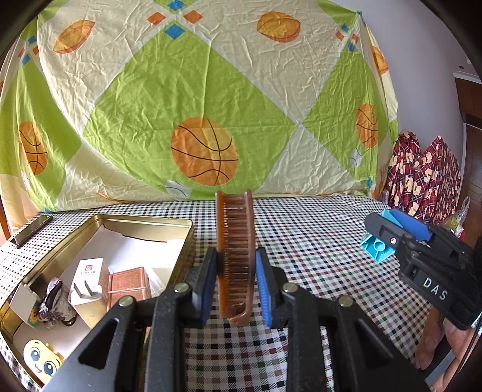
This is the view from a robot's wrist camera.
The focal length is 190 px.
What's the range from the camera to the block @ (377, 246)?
135 millimetres
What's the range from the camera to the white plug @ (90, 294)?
113 millimetres
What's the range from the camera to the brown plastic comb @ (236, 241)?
116 millimetres
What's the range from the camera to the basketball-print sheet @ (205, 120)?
366 millimetres
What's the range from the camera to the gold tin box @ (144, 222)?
274 millimetres
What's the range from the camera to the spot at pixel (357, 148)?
492 millimetres
